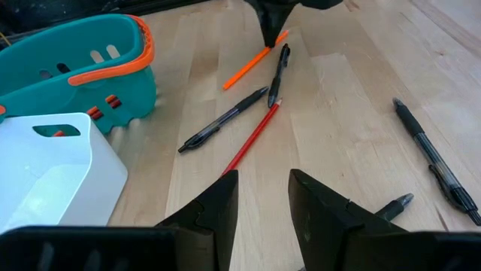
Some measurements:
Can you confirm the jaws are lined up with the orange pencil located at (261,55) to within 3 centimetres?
no
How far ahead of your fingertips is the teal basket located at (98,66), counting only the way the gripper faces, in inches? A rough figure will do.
Approximately 7 inches.
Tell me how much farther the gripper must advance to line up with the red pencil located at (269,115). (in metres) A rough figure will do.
About 0.19 metres along the axis.
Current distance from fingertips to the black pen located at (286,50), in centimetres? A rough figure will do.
31 centimetres, roughly.
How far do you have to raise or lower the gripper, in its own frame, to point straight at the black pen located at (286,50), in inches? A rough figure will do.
Shift 2 inches up.
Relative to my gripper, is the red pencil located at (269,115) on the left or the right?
Right, I think.
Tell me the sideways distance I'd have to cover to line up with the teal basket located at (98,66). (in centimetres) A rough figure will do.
Looks like 17 centimetres to the left.
